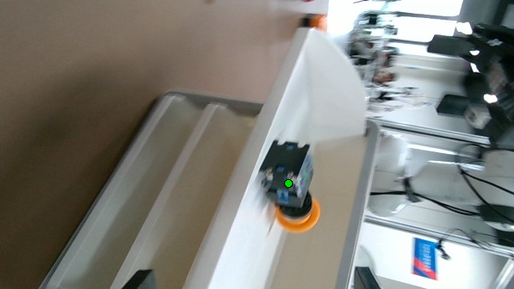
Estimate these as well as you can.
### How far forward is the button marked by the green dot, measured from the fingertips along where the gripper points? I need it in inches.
Approx. 4.2 in

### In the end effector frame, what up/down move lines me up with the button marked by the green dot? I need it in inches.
Up by 1.0 in

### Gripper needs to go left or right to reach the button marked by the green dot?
Right

